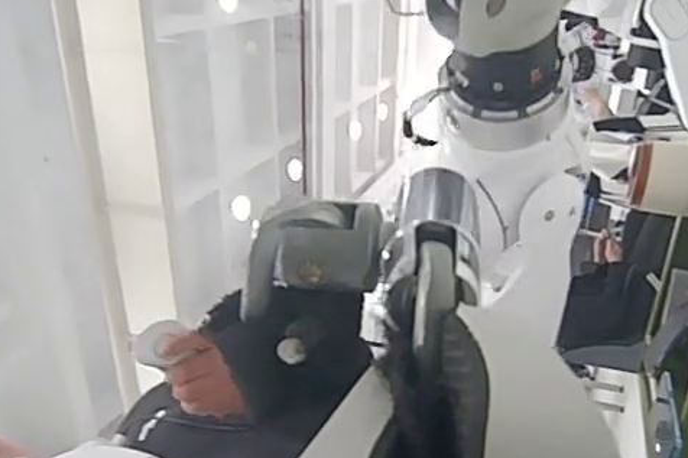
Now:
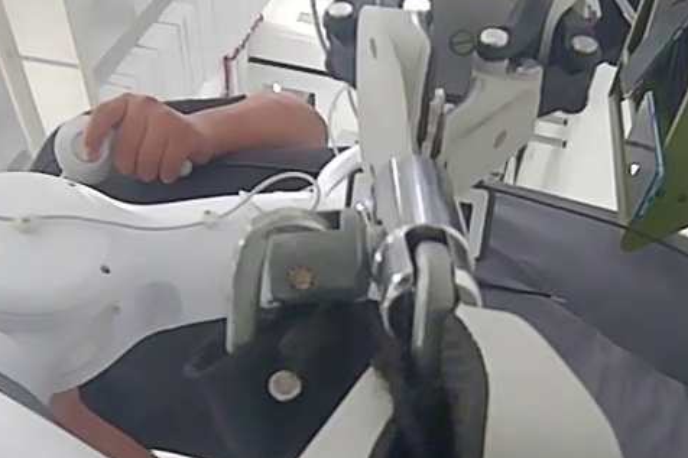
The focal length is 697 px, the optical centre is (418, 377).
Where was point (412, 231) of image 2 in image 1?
moved
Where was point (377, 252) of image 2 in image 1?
moved
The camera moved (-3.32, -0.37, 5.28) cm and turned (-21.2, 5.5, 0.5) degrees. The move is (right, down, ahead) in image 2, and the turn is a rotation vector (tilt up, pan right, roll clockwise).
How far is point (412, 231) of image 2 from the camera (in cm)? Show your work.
Same point in image 1: it moved, so can't triangulate
Depth ~ 12.8 cm
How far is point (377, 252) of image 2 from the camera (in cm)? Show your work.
Same point in image 1: it moved, so can't triangulate
Depth ~ 13.1 cm
